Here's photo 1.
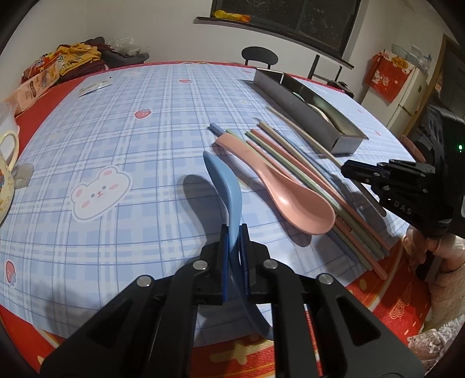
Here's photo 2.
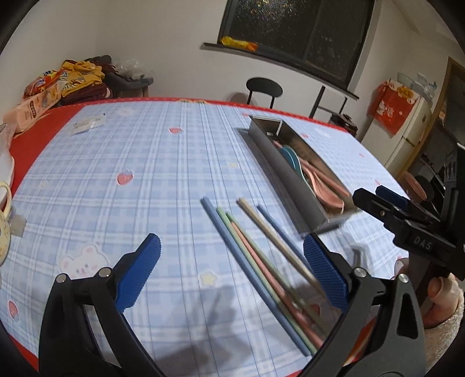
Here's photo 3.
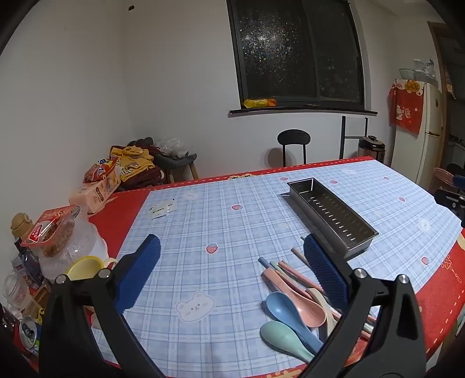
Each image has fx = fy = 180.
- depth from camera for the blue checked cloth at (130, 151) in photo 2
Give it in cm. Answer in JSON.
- {"result_cm": 26.8}
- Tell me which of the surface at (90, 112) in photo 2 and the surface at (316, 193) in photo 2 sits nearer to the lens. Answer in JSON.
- {"result": "surface at (316, 193) in photo 2"}
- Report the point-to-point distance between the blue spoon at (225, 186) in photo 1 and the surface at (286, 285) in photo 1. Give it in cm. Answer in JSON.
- {"result_cm": 7.5}
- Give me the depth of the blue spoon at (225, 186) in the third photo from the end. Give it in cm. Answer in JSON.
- {"result_cm": 12.1}
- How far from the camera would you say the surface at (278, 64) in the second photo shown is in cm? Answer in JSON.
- {"result_cm": 108.2}
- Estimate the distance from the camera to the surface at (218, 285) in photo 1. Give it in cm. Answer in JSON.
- {"result_cm": 7.0}
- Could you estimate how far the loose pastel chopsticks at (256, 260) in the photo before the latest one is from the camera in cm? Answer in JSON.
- {"result_cm": 18.3}
